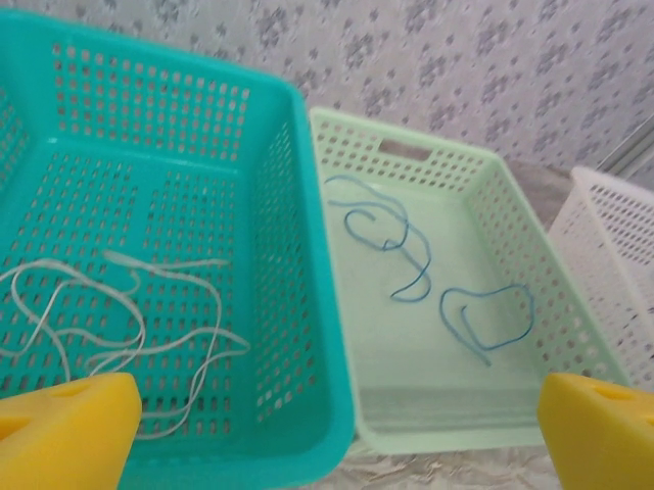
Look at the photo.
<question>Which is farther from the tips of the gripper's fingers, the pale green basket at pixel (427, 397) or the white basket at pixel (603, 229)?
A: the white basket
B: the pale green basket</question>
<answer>A</answer>
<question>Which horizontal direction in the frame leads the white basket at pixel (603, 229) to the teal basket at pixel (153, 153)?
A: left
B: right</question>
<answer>A</answer>
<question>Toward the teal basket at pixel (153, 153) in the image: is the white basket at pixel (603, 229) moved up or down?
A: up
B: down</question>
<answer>A</answer>
